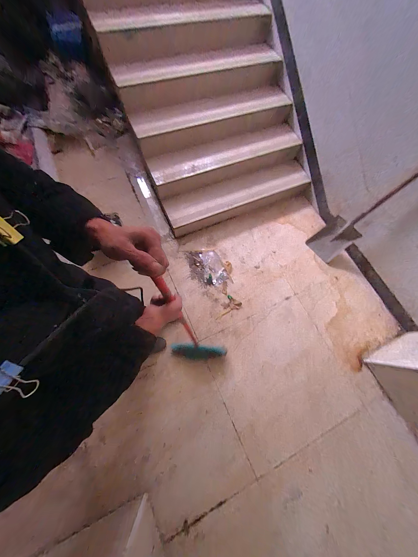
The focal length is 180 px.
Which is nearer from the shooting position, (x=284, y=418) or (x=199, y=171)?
(x=284, y=418)

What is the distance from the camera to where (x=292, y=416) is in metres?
1.08

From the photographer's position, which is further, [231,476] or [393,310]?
[393,310]

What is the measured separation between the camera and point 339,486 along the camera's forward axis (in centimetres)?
99.6

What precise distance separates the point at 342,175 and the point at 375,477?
1780mm

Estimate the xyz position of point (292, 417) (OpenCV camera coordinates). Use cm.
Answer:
(49.7, 82.9, 107.9)

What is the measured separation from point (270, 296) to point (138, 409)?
1.11 meters

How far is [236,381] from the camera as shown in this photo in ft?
3.67

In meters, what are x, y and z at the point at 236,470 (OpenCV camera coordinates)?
(0.153, 1.064, 1.004)

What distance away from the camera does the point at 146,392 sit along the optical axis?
1.11 meters

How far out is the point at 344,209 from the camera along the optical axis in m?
1.20

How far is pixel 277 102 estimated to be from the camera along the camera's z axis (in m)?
1.25

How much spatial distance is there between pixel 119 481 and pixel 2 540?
1.964 ft

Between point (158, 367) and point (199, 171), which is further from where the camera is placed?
point (199, 171)

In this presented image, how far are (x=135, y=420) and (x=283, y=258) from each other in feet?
4.75

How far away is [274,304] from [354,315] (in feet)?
1.74

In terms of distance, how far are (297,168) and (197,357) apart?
154.5cm

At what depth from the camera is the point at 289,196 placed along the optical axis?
148.9 cm

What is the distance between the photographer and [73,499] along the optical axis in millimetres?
931

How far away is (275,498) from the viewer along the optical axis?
0.99 m

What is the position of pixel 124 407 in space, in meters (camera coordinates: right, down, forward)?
(-0.502, 0.765, 1.073)
